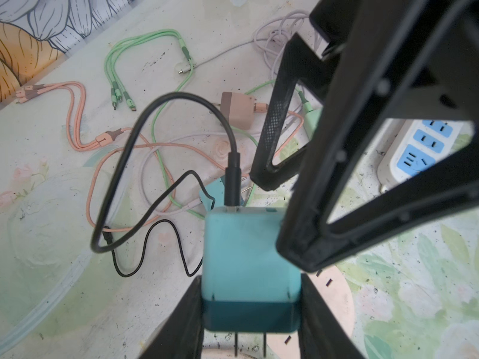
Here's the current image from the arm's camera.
After rotating the image 180 degrees, would the teal plug be shown lower than the pink charger?
1: no
2: yes
Answer: 1
If y counts upward from the bottom of the image, does max(y of the pink charger, y of the teal plug) equal the y of the pink charger?
1: no
2: yes
Answer: 2
